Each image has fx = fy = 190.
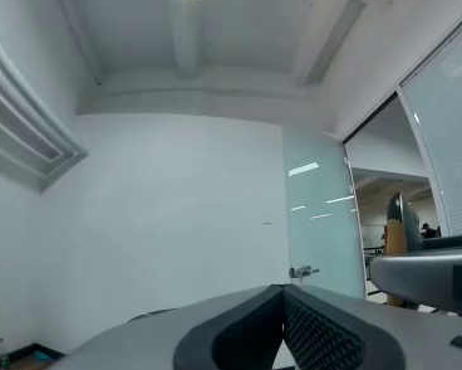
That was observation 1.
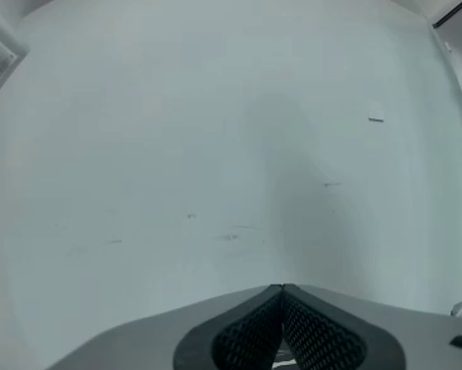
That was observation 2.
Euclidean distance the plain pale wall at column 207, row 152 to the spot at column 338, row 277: 0.65 m
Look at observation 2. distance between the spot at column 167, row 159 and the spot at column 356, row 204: 0.70 m
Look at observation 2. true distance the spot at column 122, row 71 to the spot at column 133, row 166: 0.40 m
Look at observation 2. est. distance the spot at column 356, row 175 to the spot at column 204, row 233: 0.60 m
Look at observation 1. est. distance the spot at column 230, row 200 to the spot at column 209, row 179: 0.27 m
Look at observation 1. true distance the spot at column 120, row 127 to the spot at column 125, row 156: 0.34 m
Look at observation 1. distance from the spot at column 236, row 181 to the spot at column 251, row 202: 0.23 m
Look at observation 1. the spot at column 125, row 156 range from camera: 1.75 m
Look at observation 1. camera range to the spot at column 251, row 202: 1.67 m
